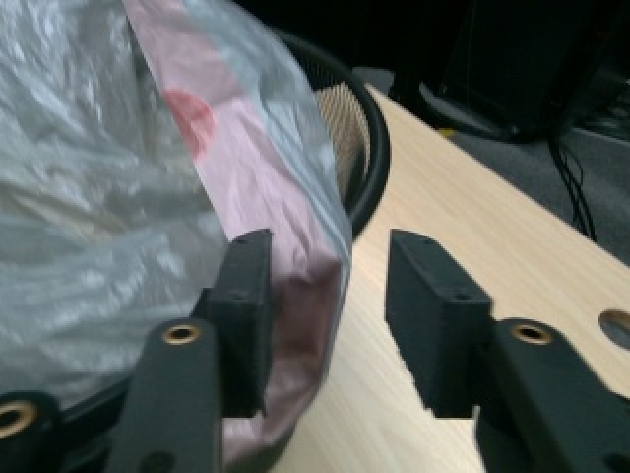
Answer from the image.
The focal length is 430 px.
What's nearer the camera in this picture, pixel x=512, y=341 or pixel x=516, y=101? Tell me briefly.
Comparing pixel x=512, y=341 with pixel x=516, y=101, the nearer to the camera is pixel x=512, y=341.
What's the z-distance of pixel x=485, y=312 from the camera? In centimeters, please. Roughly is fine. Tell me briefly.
The depth of pixel x=485, y=312 is 7 cm.
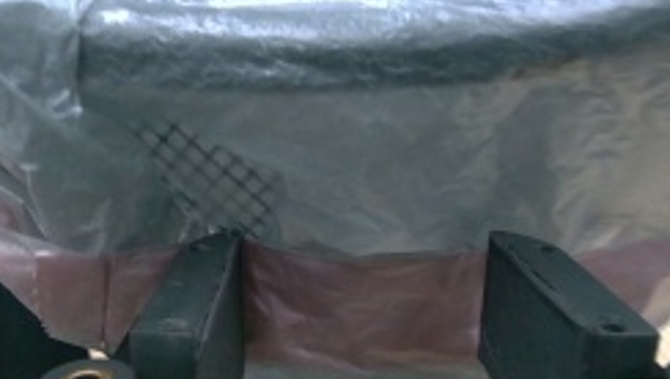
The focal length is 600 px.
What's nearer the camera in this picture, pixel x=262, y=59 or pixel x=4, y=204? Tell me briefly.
Comparing pixel x=262, y=59 with pixel x=4, y=204, the nearer to the camera is pixel x=262, y=59.
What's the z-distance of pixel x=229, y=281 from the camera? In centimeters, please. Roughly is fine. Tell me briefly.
The depth of pixel x=229, y=281 is 9 cm.
